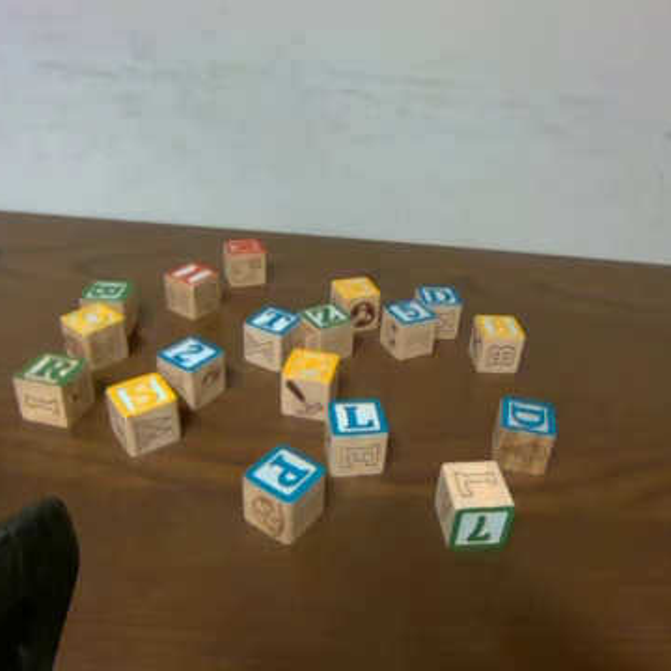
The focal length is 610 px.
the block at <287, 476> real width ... 4.2 centimeters
